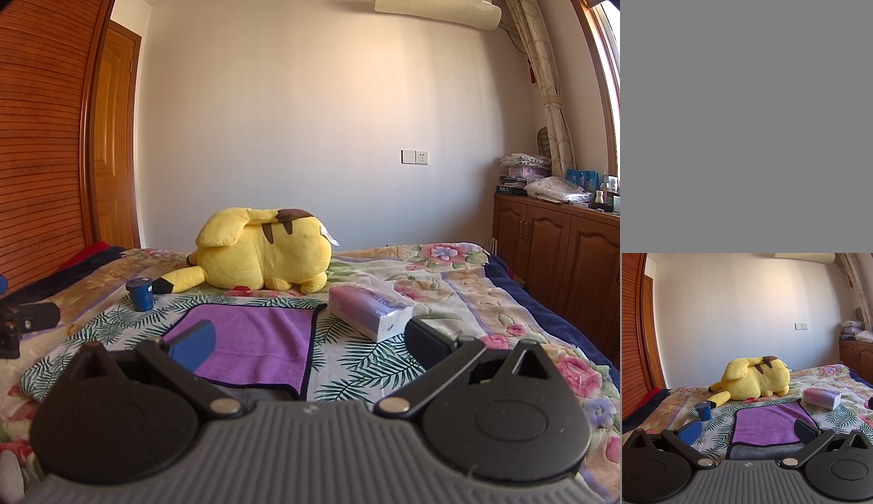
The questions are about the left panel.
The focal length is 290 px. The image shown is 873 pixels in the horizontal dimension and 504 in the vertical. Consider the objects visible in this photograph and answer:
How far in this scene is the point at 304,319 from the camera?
55.3 cm

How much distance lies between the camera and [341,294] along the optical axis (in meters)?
0.551

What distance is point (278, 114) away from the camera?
5.341 feet

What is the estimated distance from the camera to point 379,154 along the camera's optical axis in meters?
1.637

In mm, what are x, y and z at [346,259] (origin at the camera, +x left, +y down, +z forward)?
(-117, 15, 987)

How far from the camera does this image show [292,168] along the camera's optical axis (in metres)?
1.710

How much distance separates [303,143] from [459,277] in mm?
1246

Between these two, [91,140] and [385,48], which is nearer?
[91,140]

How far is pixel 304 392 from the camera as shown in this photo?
351mm

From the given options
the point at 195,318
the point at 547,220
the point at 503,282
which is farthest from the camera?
the point at 547,220

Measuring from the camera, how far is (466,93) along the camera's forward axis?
1.460m

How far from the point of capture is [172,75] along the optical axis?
158.0cm

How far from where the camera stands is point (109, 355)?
6.7cm

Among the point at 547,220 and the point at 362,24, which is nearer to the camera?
the point at 547,220

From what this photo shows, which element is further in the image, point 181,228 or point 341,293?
point 181,228

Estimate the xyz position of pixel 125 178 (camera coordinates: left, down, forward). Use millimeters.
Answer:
(1307, -528, 1650)

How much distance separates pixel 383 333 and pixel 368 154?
4.603 ft

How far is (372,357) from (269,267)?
0.412 m

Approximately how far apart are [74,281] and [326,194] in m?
1.429

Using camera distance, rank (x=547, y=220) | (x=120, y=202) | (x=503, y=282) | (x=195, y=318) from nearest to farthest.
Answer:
(x=195, y=318) → (x=503, y=282) → (x=547, y=220) → (x=120, y=202)

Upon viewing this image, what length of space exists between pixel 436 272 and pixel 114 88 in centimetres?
217.8

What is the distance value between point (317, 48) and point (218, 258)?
155.2 centimetres

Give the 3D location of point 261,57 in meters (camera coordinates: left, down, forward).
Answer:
(0.331, -1.284, 1.529)
